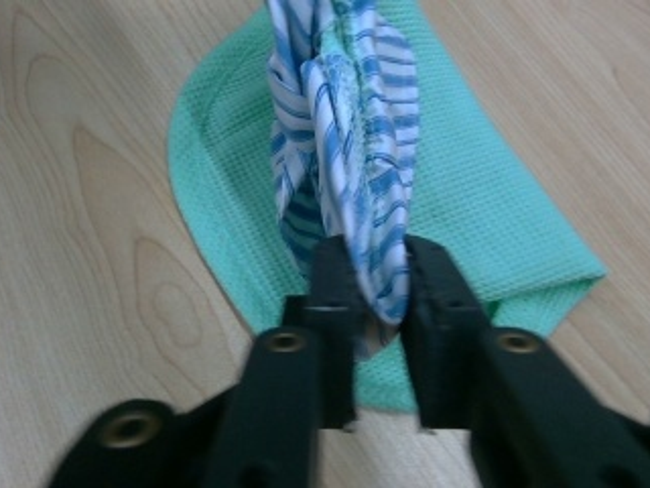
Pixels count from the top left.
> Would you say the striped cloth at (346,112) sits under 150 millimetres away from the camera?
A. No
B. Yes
B. Yes
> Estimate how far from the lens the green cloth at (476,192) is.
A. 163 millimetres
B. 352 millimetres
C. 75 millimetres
A. 163 millimetres
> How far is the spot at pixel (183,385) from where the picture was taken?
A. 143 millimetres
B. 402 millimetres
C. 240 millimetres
A. 143 millimetres
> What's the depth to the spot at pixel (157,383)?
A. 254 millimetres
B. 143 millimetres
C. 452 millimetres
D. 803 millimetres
B. 143 millimetres
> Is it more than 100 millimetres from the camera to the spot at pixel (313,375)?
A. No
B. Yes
A. No
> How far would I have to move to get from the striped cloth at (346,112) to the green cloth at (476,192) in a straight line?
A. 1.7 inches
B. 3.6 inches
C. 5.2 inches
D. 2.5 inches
B. 3.6 inches
